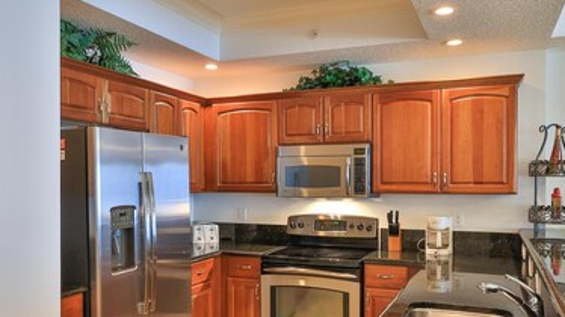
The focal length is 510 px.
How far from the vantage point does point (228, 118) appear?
440 cm

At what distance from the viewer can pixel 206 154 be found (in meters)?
4.48

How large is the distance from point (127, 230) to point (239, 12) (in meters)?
1.87

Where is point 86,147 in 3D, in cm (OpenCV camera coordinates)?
(-105, -6, 271)

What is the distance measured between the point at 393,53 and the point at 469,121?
0.75 metres

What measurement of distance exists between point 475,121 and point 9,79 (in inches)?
119

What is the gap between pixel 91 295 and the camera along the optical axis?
268 centimetres

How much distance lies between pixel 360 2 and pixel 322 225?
181cm

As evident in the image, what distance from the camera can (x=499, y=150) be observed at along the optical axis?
144 inches

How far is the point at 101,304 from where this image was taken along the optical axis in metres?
2.69

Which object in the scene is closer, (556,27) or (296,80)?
(556,27)

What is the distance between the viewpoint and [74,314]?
2600mm

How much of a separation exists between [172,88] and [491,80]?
7.98 feet

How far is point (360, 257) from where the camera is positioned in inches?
153

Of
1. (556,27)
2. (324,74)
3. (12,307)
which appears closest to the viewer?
(12,307)

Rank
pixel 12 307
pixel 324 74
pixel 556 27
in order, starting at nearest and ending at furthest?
1. pixel 12 307
2. pixel 556 27
3. pixel 324 74

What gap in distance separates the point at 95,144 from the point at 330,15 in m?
1.97

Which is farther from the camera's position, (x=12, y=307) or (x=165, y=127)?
(x=165, y=127)

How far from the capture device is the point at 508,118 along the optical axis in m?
3.65

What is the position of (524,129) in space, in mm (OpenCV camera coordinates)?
(1781, -211, 3837)

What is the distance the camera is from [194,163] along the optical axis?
4372 millimetres

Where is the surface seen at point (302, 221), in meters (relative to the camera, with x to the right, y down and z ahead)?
(0.17, 0.55, 4.39)

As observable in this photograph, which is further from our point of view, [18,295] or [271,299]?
[271,299]
